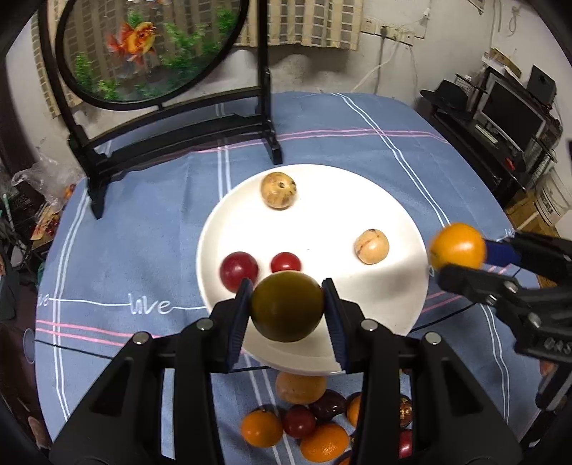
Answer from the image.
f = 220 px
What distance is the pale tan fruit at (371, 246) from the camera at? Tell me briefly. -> It's roughly 22.5 cm from the lens.
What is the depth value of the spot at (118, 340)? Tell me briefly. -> Estimated at 17.4 cm.
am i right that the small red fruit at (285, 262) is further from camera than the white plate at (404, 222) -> no
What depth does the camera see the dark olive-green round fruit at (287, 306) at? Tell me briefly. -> Approximately 9.6 cm.
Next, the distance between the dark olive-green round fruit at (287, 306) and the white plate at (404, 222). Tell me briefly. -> That's roughly 21.7 cm.
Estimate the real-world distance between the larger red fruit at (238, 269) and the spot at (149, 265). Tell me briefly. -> That's roughly 13.2 cm.
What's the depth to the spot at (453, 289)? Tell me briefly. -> 9.5 cm or so.
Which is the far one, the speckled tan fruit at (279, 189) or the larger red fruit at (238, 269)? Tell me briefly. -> The speckled tan fruit is more distant.
